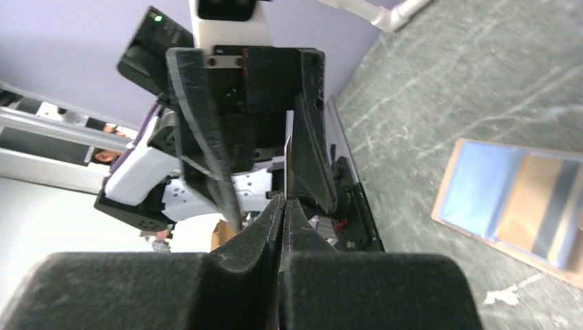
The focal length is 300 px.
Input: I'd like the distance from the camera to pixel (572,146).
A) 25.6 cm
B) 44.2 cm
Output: A) 25.6 cm
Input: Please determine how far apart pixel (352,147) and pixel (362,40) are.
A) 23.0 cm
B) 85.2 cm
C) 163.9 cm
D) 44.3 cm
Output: A) 23.0 cm
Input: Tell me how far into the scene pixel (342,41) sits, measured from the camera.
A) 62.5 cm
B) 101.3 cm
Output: A) 62.5 cm
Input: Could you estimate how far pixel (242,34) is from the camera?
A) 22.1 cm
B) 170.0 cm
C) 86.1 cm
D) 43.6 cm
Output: A) 22.1 cm
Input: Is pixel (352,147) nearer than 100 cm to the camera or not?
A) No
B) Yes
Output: B) Yes
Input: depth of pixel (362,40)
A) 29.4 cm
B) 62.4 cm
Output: B) 62.4 cm
